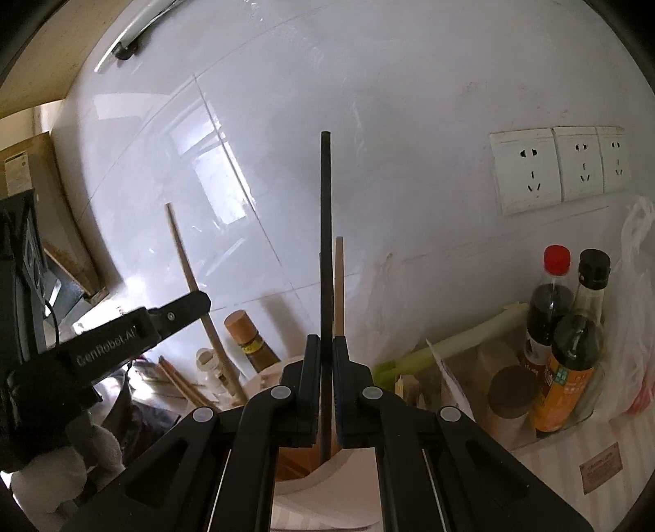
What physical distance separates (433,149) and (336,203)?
0.123 m

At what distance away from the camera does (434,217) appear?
257 mm

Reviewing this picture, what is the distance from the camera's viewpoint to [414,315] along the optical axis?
1.019 ft

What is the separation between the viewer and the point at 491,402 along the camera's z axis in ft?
0.684

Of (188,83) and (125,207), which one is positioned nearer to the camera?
(188,83)

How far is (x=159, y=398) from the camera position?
21.32 inches

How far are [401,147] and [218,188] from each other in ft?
0.735

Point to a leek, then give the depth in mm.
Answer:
(450, 340), 298 mm

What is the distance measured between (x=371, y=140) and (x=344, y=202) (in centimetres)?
7.5

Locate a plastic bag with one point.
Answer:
(639, 311)

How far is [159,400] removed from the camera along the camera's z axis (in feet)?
1.750

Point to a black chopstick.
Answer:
(326,229)

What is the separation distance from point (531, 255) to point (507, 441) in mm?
238

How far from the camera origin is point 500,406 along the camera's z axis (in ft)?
0.650

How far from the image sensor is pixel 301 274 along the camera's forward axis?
324 mm

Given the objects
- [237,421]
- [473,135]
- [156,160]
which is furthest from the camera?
[156,160]

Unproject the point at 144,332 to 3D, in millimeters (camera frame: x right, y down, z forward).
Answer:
(-94, 27, 103)

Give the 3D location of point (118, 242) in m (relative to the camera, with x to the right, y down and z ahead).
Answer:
(-0.416, -0.073, 0.374)

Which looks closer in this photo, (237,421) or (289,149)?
(237,421)

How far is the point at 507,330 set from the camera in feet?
0.911
